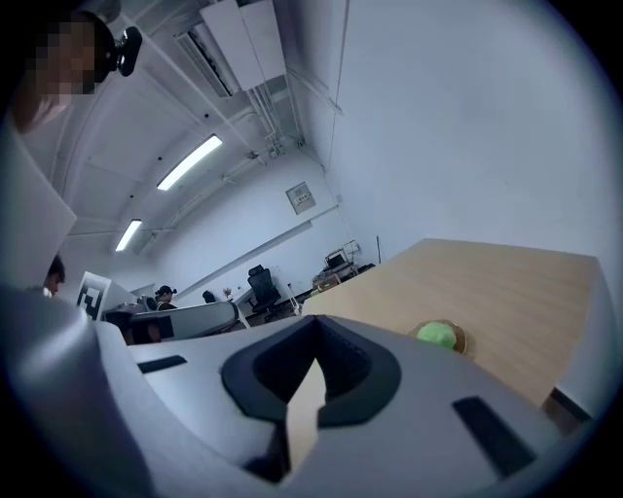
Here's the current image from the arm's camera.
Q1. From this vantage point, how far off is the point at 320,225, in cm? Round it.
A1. 308 cm

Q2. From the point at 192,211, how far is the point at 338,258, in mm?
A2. 3933 mm

